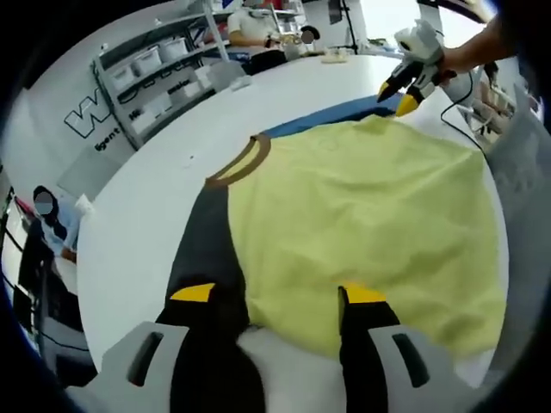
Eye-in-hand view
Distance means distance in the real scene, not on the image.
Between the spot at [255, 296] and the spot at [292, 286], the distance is 3.2 cm.
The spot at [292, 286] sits 14.3 cm from the camera.
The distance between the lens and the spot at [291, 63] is 118.6 cm.
